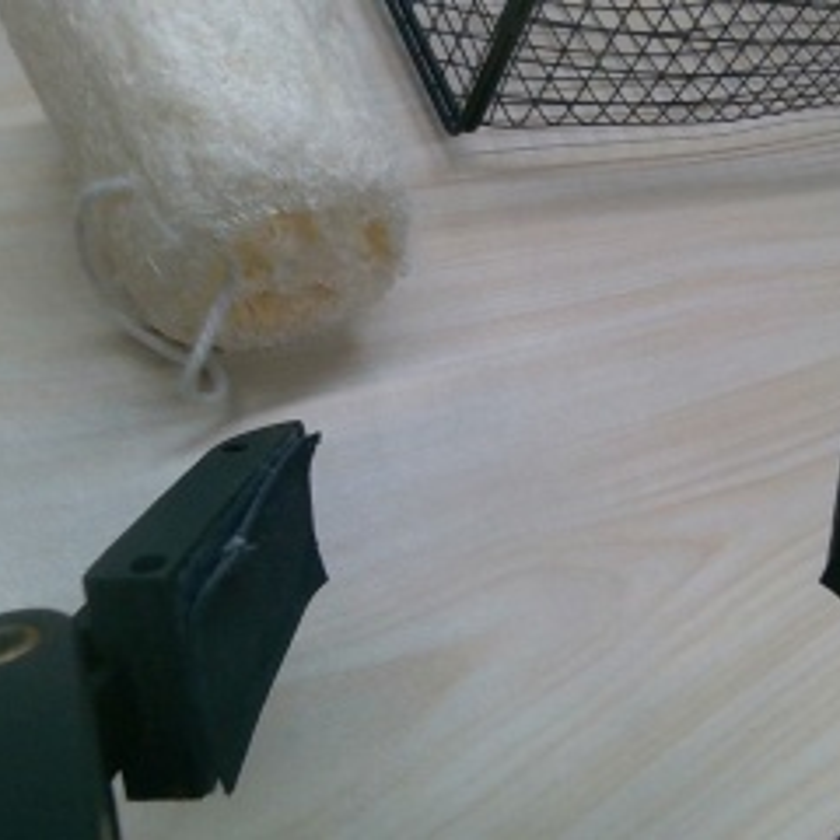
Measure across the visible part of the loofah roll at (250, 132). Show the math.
Physical span ≈ 5.3 cm
Edges: (80, 193), (361, 94)
Span in pixels = √((361 − 80)² + (193 − 94)²) = 298 px
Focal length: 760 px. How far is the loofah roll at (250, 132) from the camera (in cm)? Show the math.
Depth = focal length × physical span ÷ span in pixels = 760 × 5.3 ÷ 298 = 13.5 cm
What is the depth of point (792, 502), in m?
0.21
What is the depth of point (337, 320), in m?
0.17
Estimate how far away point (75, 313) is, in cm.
16.1
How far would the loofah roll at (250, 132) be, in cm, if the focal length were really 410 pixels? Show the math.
Depth = focal length × physical span ÷ span in pixels = 410 × 5.3 ÷ 298 = 7.3 cm
